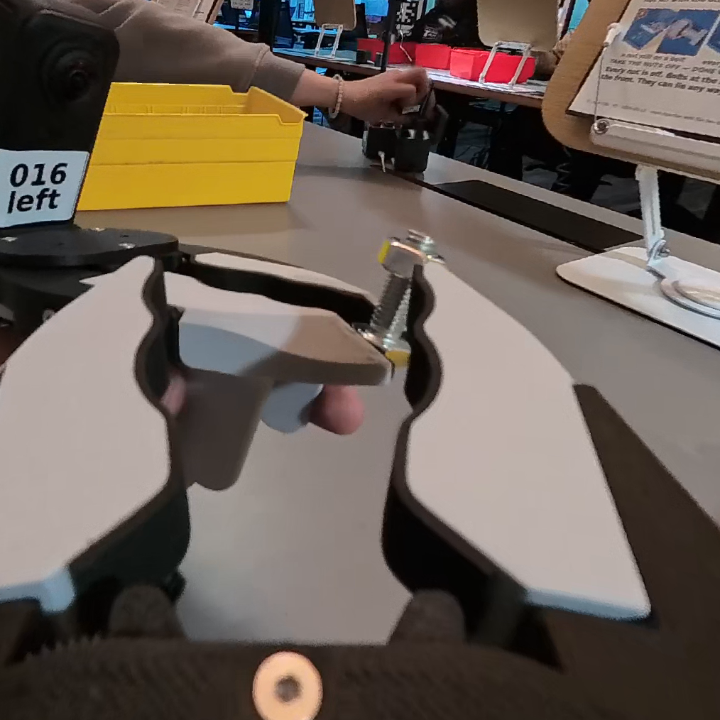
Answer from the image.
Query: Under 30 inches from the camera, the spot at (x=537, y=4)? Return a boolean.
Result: false
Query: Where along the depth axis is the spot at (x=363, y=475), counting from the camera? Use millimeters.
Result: 299
